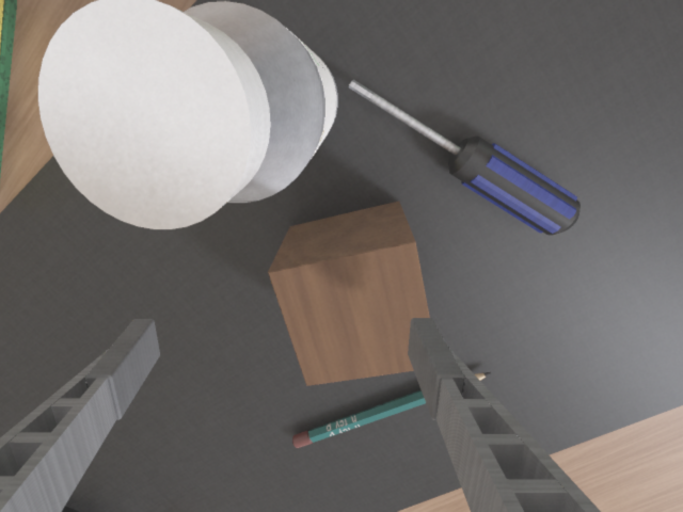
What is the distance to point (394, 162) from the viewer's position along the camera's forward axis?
17.7 cm

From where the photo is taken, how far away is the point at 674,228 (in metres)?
0.186

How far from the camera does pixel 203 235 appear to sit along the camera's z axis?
0.633 feet

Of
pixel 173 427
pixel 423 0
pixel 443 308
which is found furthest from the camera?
pixel 173 427

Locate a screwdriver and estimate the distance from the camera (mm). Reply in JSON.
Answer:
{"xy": [497, 176], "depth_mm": 160}

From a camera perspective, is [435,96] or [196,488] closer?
[435,96]

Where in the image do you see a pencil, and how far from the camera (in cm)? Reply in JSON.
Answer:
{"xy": [363, 417], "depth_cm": 22.7}

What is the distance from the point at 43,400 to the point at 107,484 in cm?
8.2

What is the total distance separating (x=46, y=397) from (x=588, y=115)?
1.111ft

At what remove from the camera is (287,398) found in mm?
232

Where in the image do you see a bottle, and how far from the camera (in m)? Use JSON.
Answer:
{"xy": [180, 108], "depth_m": 0.050}

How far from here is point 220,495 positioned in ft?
0.883

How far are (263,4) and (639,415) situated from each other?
10.89 inches

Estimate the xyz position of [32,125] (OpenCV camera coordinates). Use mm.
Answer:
(-148, -63, 174)

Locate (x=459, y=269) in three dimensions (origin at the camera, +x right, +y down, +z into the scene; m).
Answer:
(0.057, 0.007, 0.196)

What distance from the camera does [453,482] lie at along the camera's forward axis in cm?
25.3

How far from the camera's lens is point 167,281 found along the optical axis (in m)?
0.204

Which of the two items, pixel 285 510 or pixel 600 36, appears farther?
pixel 285 510

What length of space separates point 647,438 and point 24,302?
363 mm

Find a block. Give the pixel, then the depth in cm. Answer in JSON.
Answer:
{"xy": [350, 293], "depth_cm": 14.3}

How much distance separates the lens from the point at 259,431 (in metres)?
0.244
